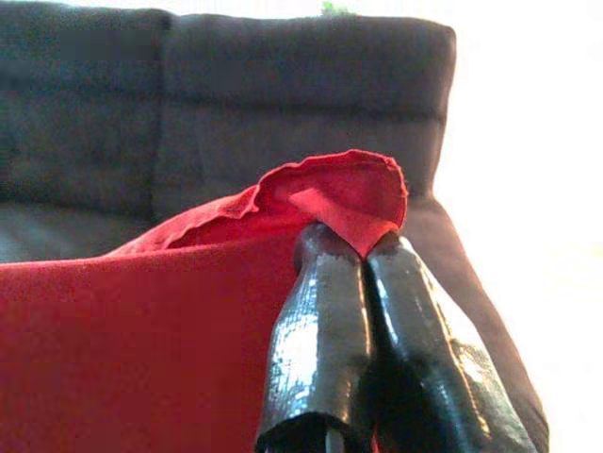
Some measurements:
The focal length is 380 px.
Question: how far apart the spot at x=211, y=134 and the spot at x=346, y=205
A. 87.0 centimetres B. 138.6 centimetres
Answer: A.

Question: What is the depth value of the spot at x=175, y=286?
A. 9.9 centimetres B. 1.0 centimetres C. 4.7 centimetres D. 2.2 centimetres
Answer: A.

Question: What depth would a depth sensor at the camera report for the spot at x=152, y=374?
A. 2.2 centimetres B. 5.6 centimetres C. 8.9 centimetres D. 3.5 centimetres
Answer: C.

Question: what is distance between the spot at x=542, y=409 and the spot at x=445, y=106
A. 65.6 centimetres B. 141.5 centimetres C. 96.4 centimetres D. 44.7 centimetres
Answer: A.

